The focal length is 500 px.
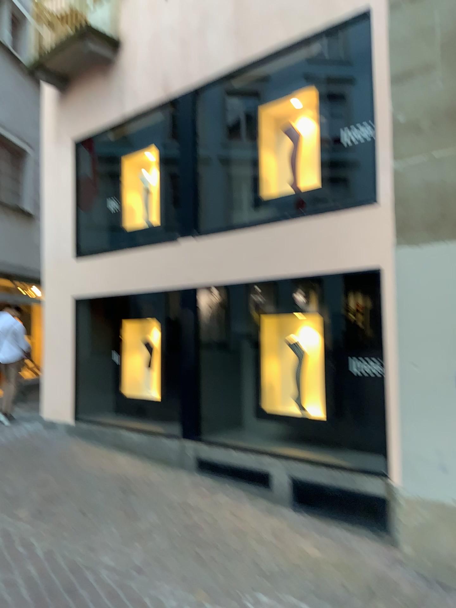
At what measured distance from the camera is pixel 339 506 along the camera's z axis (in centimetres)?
428

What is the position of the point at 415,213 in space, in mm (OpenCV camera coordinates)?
(1430, -634, 3824)

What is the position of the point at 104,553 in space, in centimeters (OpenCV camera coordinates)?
(-91, 190, 375)

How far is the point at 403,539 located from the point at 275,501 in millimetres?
1271

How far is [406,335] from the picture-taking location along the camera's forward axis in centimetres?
378

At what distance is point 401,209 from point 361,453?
2.17m

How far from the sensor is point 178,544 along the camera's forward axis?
394 cm

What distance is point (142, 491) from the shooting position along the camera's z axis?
4902 mm

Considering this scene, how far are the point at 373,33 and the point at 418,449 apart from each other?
11.1 ft

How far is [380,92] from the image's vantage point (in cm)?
412

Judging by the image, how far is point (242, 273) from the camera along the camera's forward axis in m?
4.99

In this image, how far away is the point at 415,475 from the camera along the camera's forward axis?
365 cm

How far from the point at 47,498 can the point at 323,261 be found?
10.9 feet

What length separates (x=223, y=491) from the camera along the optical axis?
4895 mm

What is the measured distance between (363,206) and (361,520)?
2.61 m

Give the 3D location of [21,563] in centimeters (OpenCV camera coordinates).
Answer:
(-144, 186, 353)

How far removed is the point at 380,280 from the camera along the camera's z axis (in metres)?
3.93
